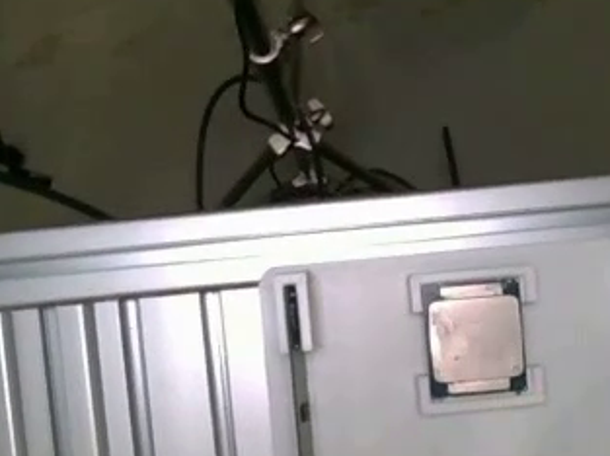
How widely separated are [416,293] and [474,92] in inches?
37.01

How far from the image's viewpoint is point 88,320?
0.378 metres

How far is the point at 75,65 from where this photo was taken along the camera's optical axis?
1272 mm

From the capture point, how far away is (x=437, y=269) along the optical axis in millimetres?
358

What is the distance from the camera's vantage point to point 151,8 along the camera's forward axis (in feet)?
4.188

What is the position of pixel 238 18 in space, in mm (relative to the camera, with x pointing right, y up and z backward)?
(-39, 124, -481)

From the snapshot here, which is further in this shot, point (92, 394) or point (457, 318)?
point (92, 394)

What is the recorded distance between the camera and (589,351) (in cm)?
35.1

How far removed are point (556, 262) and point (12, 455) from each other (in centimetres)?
27.8

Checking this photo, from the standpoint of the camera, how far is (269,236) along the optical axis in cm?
37.6

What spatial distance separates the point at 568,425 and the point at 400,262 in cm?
11.1

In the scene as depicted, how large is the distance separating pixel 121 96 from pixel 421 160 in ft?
1.585

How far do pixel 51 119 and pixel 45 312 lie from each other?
3.103 feet

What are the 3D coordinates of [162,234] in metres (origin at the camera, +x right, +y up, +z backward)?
(-0.068, -0.004, -0.378)

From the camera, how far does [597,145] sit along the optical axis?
1.209 metres

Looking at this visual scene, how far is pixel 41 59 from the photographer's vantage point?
1277 millimetres

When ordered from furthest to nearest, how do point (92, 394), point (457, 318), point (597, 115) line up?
point (597, 115) → point (92, 394) → point (457, 318)

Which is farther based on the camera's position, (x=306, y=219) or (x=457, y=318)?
(x=306, y=219)

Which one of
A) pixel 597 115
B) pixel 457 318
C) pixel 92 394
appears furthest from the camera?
pixel 597 115

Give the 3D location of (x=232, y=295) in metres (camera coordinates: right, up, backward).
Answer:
(-0.035, -0.033, -0.373)

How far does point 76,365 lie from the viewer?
14.74 inches

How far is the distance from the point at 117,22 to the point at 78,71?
99 millimetres

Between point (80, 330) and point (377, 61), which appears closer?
point (80, 330)
